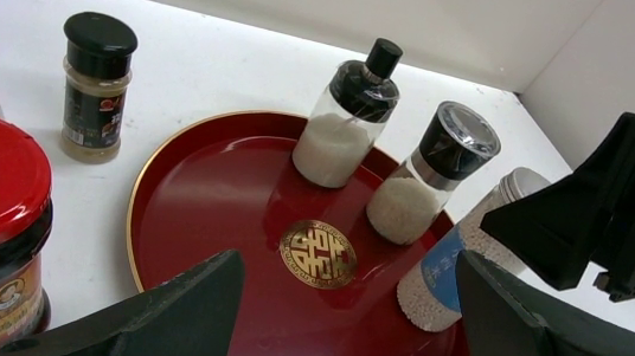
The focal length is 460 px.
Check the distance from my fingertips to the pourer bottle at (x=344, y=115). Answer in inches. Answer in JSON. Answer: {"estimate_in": 10.2}
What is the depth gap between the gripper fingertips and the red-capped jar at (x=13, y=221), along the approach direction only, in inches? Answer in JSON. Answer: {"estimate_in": 0.7}
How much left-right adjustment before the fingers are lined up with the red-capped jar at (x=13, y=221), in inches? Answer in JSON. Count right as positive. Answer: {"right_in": -4.7}
